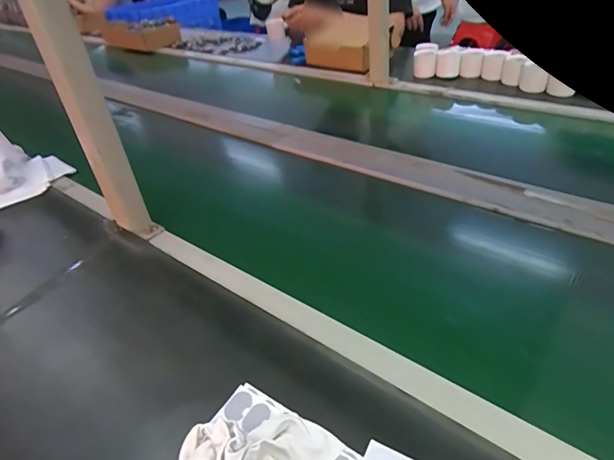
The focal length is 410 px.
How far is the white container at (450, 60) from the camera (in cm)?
107.5
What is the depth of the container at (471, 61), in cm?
106.0
